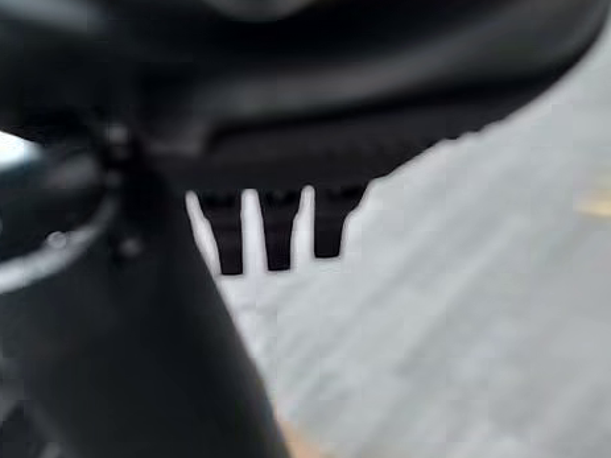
(1) depth of the surface at (174, 318)
A rough figure will do. Answer in a sentence.
Solution: Looking through the camera, the surface at (174, 318) is about 74 mm away.
(2) Could you estimate how far the surface at (108, 318) is from the camera? A rough figure will do. Answer in a sentence.
Solution: The surface at (108, 318) sits 65 mm from the camera.
(3) What's the z-distance of the surface at (243, 358) from the camera? A rough figure will do. Answer in a sentence.
Solution: The surface at (243, 358) lies at roughly 92 mm from the camera.
(4) The surface at (519, 91) — depth? A rough figure will do. Answer in a sentence.
Solution: By my estimate, the surface at (519, 91) is 60 mm from the camera.
(5) The surface at (108, 318) to the surface at (355, 178), how far? A rough figure will do. Answer in a sentence.
Solution: distance from the surface at (108, 318) to the surface at (355, 178) is roughly 51 mm
